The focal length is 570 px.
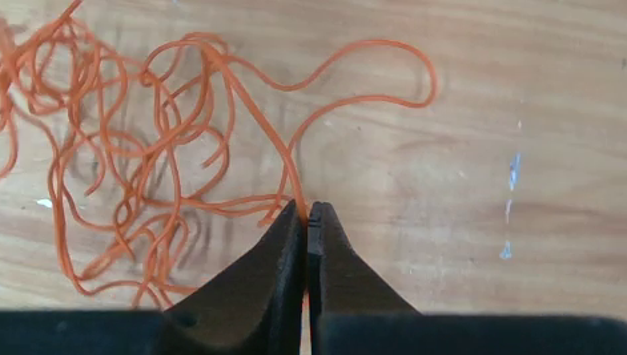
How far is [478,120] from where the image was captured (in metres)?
0.226

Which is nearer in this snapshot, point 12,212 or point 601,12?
point 601,12

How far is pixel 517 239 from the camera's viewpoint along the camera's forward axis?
8.97 inches

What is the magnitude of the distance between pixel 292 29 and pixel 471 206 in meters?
0.102

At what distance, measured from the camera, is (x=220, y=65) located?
23.2 cm

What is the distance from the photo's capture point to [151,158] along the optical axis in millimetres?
236

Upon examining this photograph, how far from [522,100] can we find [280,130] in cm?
9.8

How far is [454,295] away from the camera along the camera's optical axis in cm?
23.1

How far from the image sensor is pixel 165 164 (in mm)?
235

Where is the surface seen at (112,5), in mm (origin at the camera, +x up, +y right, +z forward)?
(71, -82, 233)

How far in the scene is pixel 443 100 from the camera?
0.227 m

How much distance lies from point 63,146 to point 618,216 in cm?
22.7

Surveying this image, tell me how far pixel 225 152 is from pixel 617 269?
164 mm

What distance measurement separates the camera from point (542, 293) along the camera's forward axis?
0.228m

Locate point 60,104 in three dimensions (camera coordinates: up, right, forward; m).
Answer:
(0.030, -0.104, 0.237)

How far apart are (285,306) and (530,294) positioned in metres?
0.172

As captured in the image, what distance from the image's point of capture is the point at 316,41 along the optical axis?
0.229m

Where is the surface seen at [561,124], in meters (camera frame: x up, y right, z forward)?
(0.021, 0.099, 0.224)

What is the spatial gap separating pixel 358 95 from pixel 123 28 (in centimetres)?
10.0
